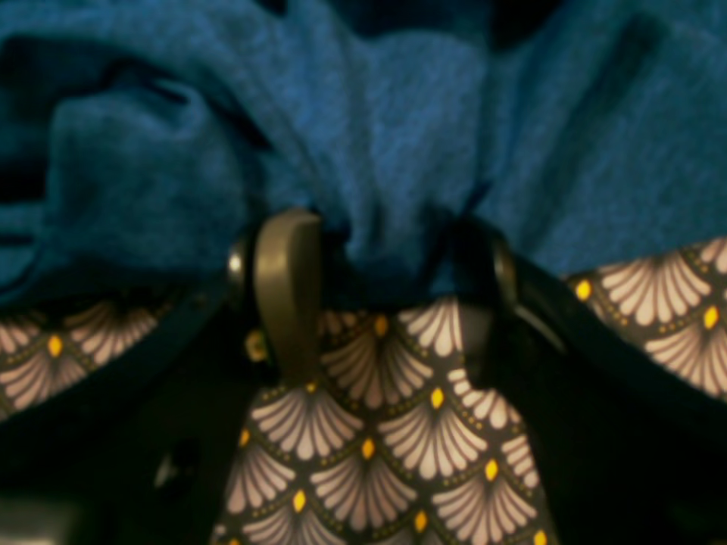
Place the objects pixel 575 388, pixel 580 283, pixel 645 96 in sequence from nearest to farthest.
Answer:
1. pixel 575 388
2. pixel 645 96
3. pixel 580 283

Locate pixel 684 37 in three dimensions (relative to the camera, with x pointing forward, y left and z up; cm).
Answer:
(9.2, -7.5, 5.5)

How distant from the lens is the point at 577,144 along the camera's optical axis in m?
0.099

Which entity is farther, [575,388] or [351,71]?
[351,71]

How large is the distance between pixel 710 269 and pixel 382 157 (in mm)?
102

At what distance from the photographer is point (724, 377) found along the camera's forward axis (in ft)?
0.391

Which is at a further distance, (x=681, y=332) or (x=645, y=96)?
(x=681, y=332)

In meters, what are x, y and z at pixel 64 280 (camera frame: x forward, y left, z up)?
(0.107, 0.074, -0.002)

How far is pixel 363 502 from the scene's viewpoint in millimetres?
130

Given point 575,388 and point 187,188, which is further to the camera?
point 187,188

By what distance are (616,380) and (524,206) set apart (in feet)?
0.178

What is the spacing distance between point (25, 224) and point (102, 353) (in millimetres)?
41

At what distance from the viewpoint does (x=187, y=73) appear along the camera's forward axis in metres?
0.100

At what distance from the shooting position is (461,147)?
10.1cm

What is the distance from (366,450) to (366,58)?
11.1cm

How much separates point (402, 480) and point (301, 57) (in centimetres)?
12.3

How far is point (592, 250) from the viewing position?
0.337ft

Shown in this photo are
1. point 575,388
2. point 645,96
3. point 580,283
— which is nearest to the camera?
point 575,388

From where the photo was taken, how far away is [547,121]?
3.84 inches

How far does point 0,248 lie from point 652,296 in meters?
0.179

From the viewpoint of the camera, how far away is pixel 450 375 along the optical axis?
124mm

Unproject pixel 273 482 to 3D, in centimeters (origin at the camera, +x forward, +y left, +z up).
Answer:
(13.0, 2.8, -6.5)

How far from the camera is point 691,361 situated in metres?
0.119
